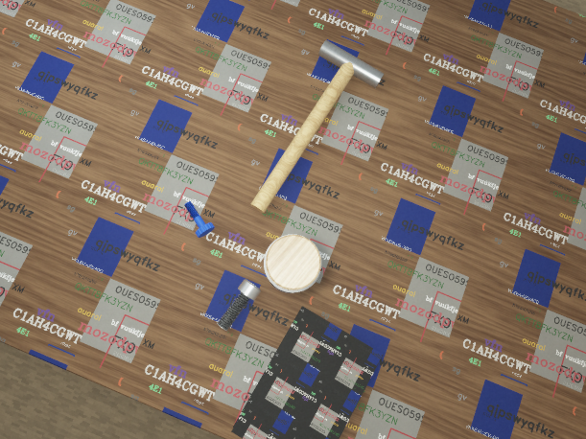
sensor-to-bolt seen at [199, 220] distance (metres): 0.647
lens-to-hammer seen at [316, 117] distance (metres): 0.677
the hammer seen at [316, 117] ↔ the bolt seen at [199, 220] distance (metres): 0.244
